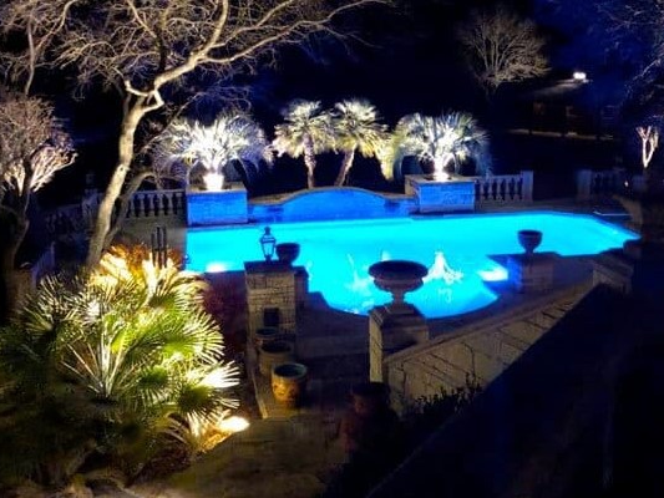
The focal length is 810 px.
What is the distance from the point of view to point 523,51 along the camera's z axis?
29.1 m

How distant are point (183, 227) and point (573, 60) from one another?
20090 mm

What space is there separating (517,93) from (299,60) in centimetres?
851

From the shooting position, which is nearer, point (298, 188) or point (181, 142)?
point (181, 142)

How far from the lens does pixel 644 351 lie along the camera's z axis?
16.5 feet

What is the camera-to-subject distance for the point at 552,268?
39.9ft

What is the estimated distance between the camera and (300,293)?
1181 centimetres

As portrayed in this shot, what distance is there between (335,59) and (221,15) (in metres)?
18.8

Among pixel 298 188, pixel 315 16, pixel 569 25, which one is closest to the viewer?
pixel 315 16

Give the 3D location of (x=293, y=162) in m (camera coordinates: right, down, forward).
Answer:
(-1.30, -2.92, 27.14)

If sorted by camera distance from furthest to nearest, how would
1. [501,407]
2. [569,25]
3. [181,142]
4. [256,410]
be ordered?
[569,25] > [181,142] > [256,410] > [501,407]

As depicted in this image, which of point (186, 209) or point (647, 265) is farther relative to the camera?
point (186, 209)

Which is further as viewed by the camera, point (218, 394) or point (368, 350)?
point (368, 350)

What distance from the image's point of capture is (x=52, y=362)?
7.67 meters

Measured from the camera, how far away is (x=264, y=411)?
931cm

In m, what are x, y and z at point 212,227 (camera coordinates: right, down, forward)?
(-2.91, -0.53, 19.59)

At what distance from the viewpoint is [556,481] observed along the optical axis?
13.5ft

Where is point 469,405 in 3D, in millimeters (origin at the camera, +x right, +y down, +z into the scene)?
(856, 977, 5033)

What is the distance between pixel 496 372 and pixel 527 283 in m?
4.74

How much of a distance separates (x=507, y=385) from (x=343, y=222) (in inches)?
594

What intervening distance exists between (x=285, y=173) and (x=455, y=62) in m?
9.08

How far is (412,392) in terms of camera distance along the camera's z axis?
8.39m

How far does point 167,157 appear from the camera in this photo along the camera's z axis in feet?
65.3
